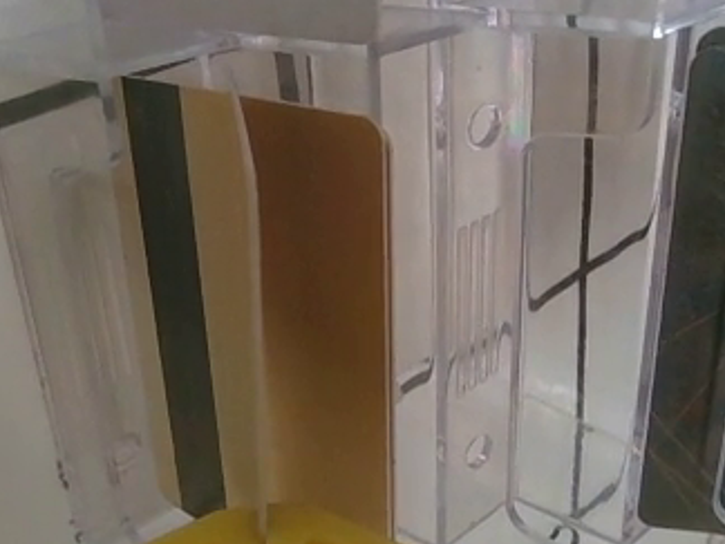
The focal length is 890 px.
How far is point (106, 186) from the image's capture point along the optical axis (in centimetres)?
14.3

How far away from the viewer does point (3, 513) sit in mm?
149

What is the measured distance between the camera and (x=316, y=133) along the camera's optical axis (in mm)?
99

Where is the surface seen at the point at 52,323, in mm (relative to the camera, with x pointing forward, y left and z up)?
(144, 52, -9)

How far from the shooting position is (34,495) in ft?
0.500

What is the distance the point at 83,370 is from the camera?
151 mm

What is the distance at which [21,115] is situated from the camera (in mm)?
129

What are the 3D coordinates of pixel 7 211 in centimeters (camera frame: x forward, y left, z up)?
(13.2, 5.5, 0.9)

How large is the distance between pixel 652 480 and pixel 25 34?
0.126 metres

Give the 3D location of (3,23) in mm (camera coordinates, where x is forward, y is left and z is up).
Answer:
(122, 52, 36)

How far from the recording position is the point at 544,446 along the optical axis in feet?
0.937

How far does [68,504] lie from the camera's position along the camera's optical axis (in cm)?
15.8

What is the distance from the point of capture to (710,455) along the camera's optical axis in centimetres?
15.4
